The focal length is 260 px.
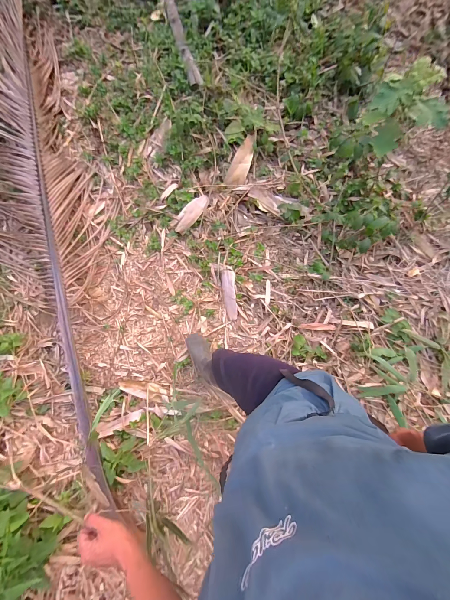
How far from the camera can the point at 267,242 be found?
1.562 m

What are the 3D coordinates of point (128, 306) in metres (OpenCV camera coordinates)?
(-0.550, 0.039, 1.473)

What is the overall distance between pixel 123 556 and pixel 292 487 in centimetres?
46.1

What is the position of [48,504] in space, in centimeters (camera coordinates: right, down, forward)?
(-82.3, 95.2, 119.7)

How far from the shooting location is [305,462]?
0.261m

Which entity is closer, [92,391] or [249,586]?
[249,586]

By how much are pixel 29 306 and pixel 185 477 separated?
1261 millimetres

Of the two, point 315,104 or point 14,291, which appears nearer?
point 14,291

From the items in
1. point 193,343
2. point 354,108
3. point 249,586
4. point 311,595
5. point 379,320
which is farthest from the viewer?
point 354,108

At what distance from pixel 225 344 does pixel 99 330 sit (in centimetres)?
70.5

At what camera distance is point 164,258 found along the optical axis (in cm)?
153.4

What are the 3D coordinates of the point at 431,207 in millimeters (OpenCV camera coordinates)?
(1260, -562, 1568)

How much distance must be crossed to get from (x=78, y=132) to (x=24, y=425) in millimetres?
1857

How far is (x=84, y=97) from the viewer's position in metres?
1.833

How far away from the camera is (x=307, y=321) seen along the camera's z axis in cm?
142.4

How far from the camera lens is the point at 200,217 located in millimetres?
1582

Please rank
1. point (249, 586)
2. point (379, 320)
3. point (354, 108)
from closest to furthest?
point (249, 586)
point (379, 320)
point (354, 108)

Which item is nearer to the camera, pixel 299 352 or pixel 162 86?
pixel 299 352

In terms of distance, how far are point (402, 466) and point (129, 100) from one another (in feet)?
7.659

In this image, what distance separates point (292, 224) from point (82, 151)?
149.9cm

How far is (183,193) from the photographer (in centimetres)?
158.0

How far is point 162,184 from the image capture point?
1.645m

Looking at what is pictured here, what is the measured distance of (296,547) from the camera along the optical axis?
193 millimetres
